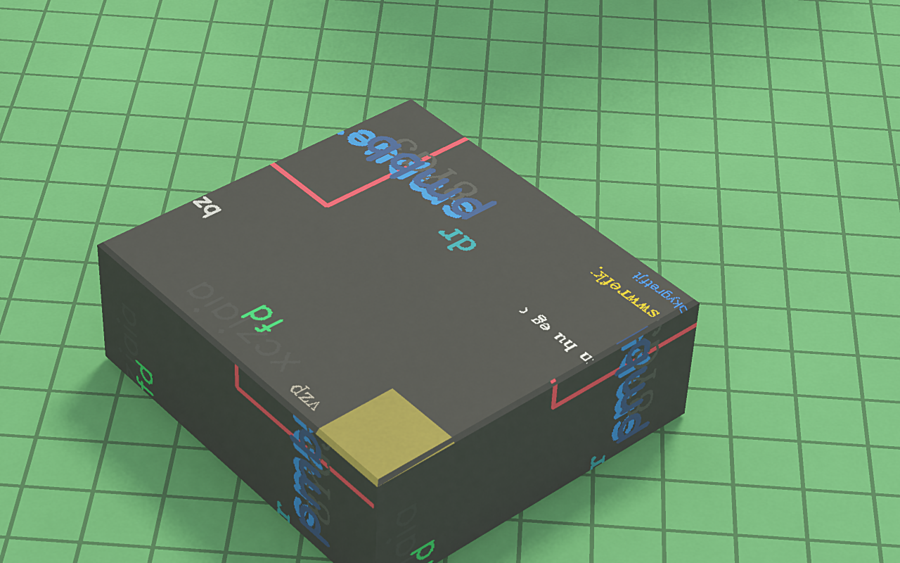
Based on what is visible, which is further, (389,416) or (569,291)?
(569,291)

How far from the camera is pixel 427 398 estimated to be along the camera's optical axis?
0.415 meters

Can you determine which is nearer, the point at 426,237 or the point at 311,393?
the point at 311,393

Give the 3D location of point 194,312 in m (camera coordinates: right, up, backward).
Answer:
(-0.047, -0.006, -0.431)

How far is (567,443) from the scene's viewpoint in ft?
1.421

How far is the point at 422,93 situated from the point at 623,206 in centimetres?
6.0

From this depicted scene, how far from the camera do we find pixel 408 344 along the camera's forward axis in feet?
1.397

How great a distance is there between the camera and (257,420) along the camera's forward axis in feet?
1.389

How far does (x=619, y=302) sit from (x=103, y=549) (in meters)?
0.105

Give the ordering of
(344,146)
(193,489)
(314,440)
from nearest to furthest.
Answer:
(314,440) < (193,489) < (344,146)

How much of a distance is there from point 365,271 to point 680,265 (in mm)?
83

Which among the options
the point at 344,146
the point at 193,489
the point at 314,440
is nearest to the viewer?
the point at 314,440

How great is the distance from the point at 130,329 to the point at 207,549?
0.163 feet

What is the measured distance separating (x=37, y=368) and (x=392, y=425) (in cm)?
8.9

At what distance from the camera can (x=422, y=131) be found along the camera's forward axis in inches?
18.78

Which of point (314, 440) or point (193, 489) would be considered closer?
point (314, 440)

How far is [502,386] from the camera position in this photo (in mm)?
418

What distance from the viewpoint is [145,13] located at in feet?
1.840

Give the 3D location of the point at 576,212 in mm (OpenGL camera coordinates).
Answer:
(27, 15, -507)

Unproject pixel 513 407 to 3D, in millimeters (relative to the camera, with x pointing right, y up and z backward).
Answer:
(11, -22, -415)

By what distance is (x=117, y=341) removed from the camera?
0.457m

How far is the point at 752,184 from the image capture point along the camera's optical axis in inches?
20.35

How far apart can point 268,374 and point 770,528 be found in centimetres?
9.8
